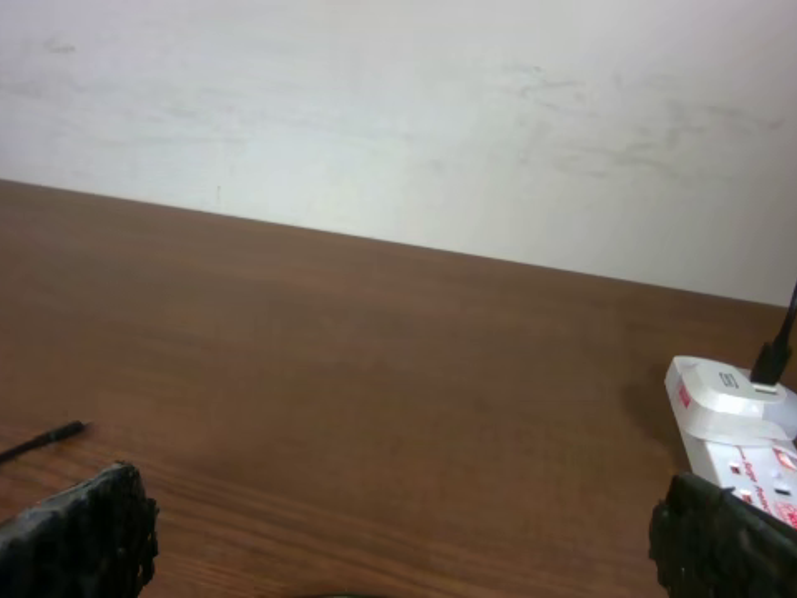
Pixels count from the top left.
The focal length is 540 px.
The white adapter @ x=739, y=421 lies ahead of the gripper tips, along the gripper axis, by twenty centimetres.
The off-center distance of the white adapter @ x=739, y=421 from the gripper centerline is twenty centimetres right.
